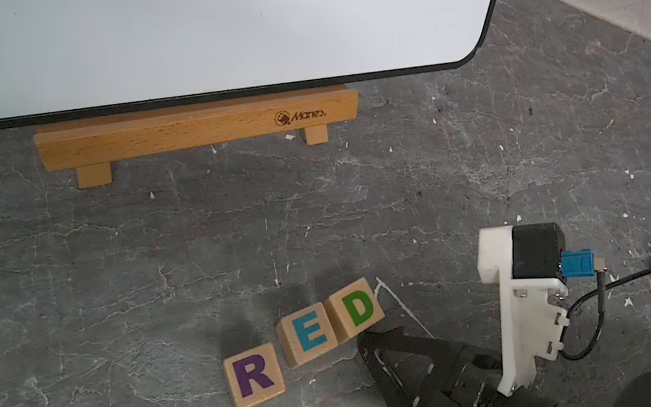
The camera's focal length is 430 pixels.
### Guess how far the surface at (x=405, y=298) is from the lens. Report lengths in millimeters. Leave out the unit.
325

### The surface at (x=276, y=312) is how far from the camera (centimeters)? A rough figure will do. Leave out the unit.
30

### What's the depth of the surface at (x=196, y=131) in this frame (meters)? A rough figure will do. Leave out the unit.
0.28

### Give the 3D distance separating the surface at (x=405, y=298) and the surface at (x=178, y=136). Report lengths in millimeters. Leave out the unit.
188

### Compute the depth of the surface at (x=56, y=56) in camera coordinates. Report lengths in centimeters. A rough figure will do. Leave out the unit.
25

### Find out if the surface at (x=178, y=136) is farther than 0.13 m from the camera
Yes

